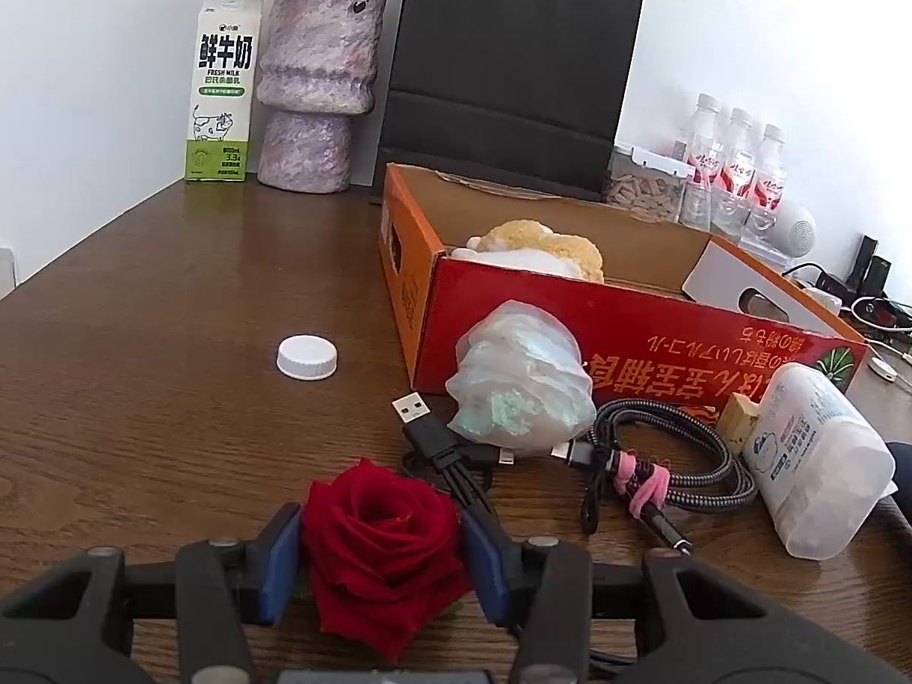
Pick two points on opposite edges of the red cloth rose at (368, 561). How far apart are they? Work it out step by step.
True size: about 3.8 cm
Edges: (309, 574), (460, 543)
Size in pixels = sqrt((460 - 309)^2 + (574 - 543)^2) = 154 px
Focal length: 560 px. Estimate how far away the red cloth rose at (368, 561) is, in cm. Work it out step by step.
Distance from the camera = focal length * true size / size in pixels = 560 * 3.8 / 154 = 13.8 cm
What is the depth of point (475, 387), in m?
0.214
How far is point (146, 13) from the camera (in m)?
0.571
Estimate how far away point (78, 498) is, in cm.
18.1
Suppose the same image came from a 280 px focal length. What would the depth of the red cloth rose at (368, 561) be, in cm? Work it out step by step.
Distance from the camera = focal length * true size / size in pixels = 280 * 3.8 / 154 = 6.9 cm
